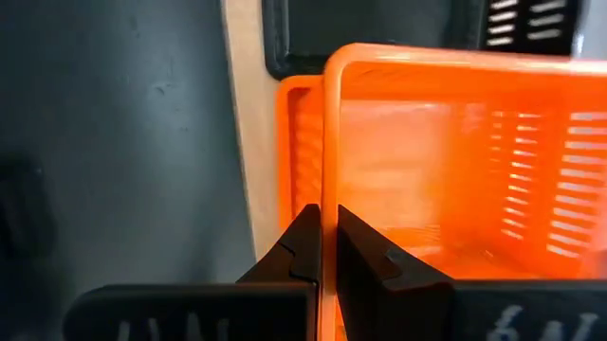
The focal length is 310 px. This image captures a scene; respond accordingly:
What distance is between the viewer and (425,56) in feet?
0.31

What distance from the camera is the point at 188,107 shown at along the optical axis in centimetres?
31.4

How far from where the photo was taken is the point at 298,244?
75 millimetres

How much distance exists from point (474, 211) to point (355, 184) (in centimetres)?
8.5

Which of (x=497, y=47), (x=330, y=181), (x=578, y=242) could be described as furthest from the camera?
(x=497, y=47)

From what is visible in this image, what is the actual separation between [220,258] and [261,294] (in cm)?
34.5

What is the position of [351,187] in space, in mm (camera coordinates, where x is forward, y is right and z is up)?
(189, 31, -10)

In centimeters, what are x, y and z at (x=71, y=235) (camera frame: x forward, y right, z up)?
(31.9, -23.9, -6.7)

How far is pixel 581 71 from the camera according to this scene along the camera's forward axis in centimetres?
10.8

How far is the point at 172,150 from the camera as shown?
320 millimetres

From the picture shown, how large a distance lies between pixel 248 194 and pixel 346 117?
0.258ft

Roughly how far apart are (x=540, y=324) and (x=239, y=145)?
17.2 cm

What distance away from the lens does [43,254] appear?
12.53 inches

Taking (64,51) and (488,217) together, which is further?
(64,51)

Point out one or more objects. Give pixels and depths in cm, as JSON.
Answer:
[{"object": "shelf", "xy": [455, 162], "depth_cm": 19.7}]

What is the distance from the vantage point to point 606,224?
155mm

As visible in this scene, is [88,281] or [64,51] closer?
[64,51]

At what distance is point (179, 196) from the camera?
333 millimetres
